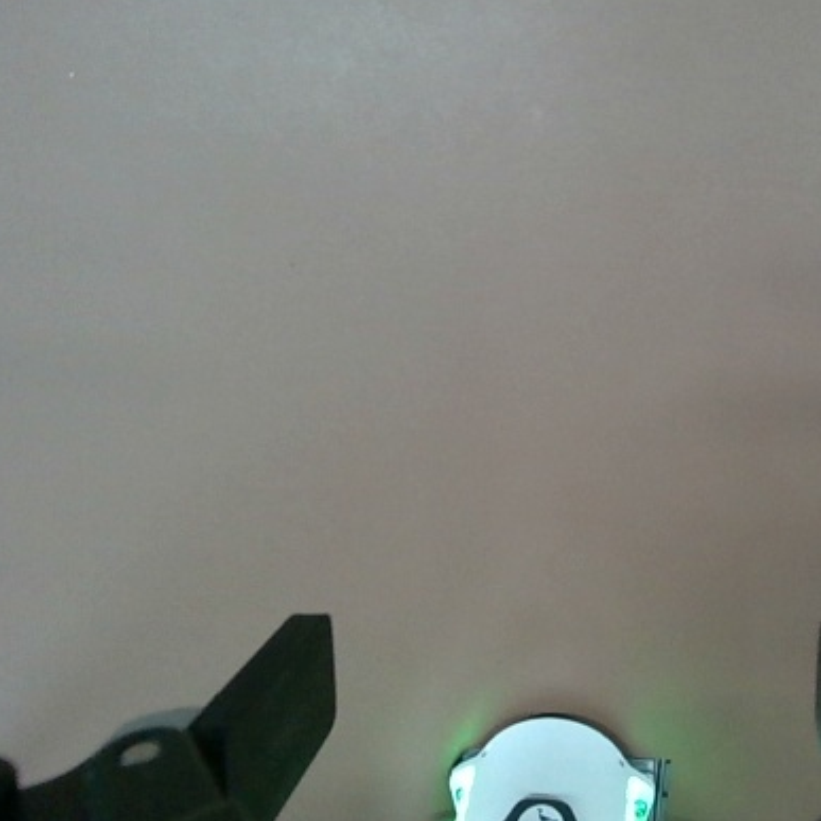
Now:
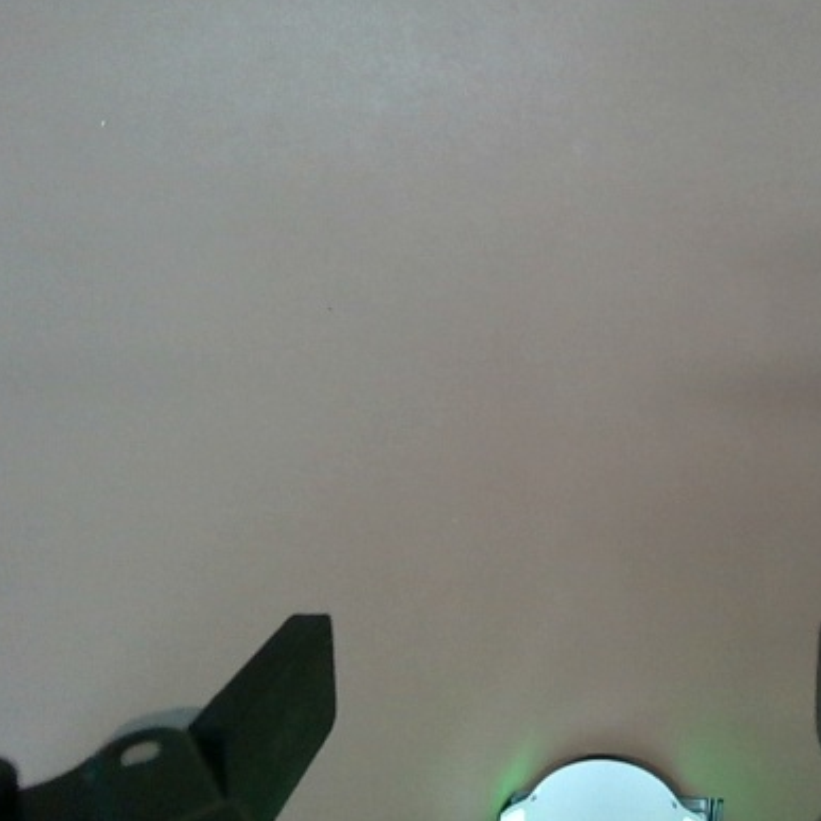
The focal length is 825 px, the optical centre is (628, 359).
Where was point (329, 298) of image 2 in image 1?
[292, 254]
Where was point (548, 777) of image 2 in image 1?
[499, 734]
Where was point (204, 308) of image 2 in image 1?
[169, 261]
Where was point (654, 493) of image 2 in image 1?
[607, 455]
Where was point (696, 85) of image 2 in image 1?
[655, 54]
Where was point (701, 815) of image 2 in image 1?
[648, 775]
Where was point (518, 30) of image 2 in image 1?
out of view
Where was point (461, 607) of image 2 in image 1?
[416, 565]
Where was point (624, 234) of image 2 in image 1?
[582, 198]
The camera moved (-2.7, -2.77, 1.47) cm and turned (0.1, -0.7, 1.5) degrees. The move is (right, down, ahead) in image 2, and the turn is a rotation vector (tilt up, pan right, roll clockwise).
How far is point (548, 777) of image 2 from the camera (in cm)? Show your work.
Same point in image 1: (499, 734)
Lens distortion: small
With the camera's turn undone = (499, 734) rotated by (-0.1, 0.7, -1.5) degrees = (519, 738)
Shift in y = 738 − 777 = -39 px
Pixels from centre = 738 − 359 = 379 px
Depth = (focal length × move down − pixels from centre × move ahead) ÷ shift = (825 × (-2.77) − 379 × 1.47) ÷ (-39) = (-2285.25 − 557.13) ÷ (-39) = -2842.38 ÷ (-39) = 72.9 cm
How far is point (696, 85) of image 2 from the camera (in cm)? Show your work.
Same point in image 1: (655, 54)
Lens distortion: small
With the camera's turn undone = (655, 54) rotated by (-0.1, 0.7, -1.5) degrees = (657, 55)
Shift in x = 657 − 696 = -39 px
Pixels from centre = 657 − 628 = 29 px
Depth = (focal length × move right − pixels from centre × move ahead) ÷ shift = (825 × (-2.7) − 29 × 1.47) ÷ (-39) = (-2227.5 − 42.63) ÷ (-39) = -2270.13 ÷ (-39) = 58.2 cm
